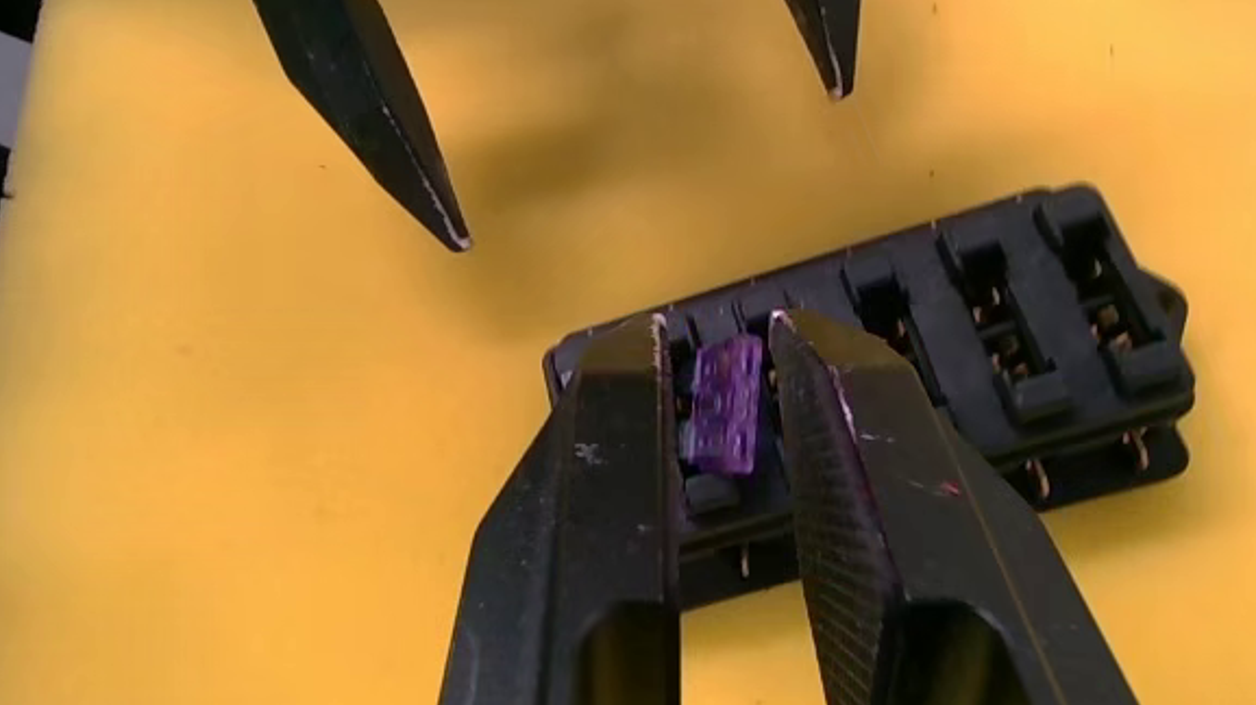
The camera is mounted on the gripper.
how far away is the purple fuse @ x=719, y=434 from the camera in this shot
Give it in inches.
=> 4.6 inches
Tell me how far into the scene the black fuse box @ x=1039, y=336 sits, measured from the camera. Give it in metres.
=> 0.117 metres
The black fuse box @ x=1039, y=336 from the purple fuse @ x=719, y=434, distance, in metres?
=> 0.046 metres
